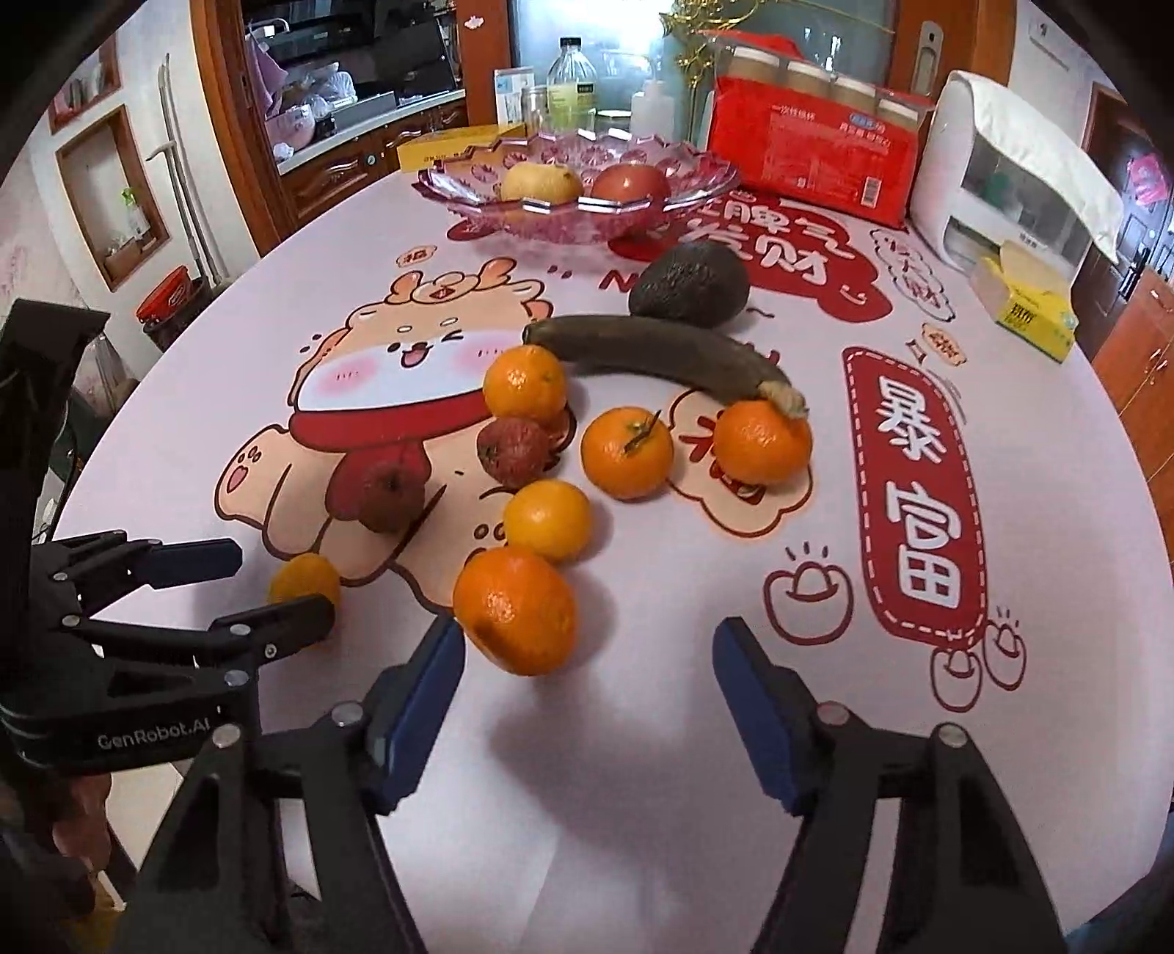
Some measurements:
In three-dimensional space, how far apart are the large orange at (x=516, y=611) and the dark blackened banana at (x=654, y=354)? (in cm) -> approx. 14.7 cm
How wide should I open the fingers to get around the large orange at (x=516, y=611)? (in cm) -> approx. 4.6 cm
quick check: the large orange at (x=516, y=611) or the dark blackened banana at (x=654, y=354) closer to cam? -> the large orange
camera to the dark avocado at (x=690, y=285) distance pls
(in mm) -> approx. 227 mm
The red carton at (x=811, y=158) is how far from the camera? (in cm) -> approx. 36.8 cm
